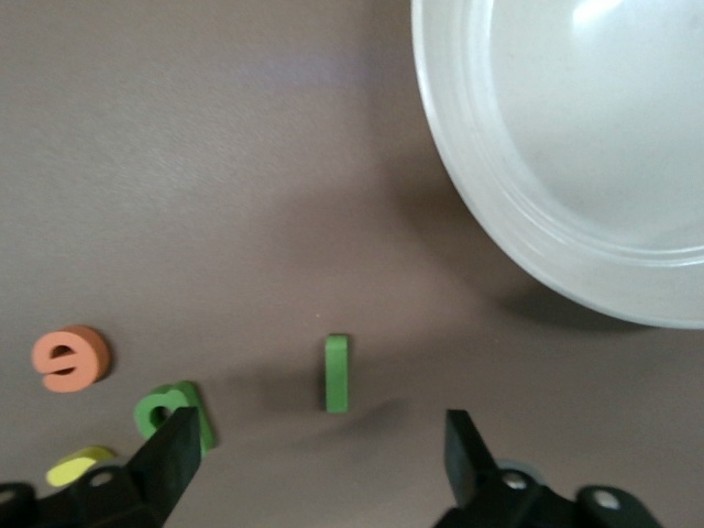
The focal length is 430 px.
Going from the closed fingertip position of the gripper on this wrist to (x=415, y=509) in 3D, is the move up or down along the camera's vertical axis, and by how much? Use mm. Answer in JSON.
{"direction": "down", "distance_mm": 48}

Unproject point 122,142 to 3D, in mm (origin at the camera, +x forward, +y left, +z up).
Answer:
(156, 86, 46)

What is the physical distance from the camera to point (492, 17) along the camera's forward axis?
5.57 inches

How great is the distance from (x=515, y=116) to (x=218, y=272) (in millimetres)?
124

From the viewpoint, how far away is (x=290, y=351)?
172 millimetres

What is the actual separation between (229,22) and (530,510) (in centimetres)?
17.2

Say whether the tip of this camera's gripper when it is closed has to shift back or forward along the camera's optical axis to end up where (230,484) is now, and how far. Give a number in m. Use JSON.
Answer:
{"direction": "forward", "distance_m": 0.021}

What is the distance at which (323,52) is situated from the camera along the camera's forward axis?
149 mm

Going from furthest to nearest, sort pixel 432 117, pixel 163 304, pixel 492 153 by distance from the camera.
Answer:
pixel 163 304, pixel 492 153, pixel 432 117

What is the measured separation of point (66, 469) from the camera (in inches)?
6.94

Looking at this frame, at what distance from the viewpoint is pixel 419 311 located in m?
0.168

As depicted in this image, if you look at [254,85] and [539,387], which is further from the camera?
[539,387]

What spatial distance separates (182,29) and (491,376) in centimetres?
17.5

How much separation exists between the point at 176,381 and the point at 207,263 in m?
0.052

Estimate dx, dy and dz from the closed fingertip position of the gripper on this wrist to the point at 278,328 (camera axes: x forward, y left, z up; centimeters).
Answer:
(0.7, 2.0, 3.5)

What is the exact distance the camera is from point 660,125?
0.149m

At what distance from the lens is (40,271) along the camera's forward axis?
0.166 metres

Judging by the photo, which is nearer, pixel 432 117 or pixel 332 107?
pixel 432 117

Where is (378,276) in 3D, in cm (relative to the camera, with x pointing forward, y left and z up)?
(16.5, -0.9, -0.4)

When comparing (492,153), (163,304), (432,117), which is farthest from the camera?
(163,304)

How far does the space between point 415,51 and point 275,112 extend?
5.6 centimetres

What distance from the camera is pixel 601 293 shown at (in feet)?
0.473

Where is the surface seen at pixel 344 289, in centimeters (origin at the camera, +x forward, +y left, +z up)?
(16.7, 0.4, -0.9)

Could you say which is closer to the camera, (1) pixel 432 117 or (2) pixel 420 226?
(1) pixel 432 117

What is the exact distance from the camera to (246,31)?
148 mm

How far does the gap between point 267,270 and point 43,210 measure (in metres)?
0.089

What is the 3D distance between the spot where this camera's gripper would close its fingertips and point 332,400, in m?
0.008
